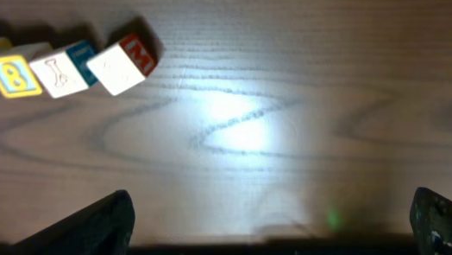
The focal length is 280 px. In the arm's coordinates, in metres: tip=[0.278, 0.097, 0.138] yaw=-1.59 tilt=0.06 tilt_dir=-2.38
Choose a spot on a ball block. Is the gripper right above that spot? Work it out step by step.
Ball block: pixel (15, 79)
Going straight down, the gripper lands at: (259, 68)
Error right in the image: about -0.175 m
Error up in the image: about 0.003 m
Image right, in the arm's axes = (cos(yaw), sin(yaw)) = (cos(-1.59), sin(-1.59)) = (-0.019, -1.000)
Image up, in the arm's axes = (-sin(yaw), cos(yaw)) = (1.000, -0.019)
Move = error right * image right + error up * image up = -0.175 * (-0.019, -1.000) + 0.003 * (1.000, -0.019) = (0.006, 0.175) m
Goal = tip + move = (0.278, 0.097) + (0.006, 0.175) = (0.284, 0.272) m
Distance to move = sqrt(0.006^2 + 0.175^2) = 0.175 m
Lined up (within 0.02 m)? 0.175 >= 0.02, so no
